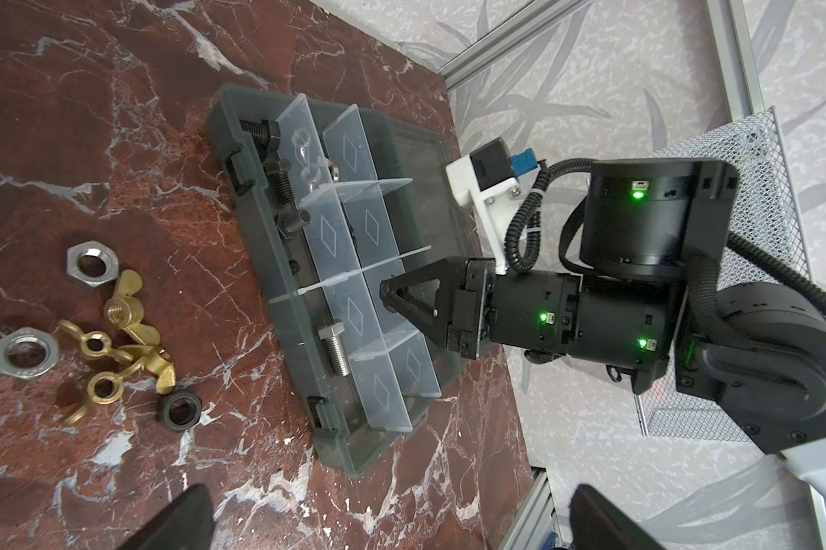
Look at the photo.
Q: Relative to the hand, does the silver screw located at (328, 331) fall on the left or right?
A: Left
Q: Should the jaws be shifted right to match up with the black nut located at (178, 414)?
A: Nope
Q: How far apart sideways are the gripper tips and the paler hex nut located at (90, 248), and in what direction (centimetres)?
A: Left by 17.8 centimetres
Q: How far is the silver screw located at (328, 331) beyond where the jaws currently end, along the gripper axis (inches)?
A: Approx. 8.5 inches
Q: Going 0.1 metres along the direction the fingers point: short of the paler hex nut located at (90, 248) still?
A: Yep
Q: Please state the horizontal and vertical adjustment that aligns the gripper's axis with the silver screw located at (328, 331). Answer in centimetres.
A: Left by 5.6 centimetres; down by 7.5 centimetres
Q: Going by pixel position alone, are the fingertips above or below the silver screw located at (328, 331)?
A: Below
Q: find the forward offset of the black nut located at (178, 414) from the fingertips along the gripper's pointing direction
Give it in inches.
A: Approx. 4.8 inches
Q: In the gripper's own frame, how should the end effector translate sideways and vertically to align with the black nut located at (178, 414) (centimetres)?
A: Left by 14.3 centimetres; down by 8.1 centimetres
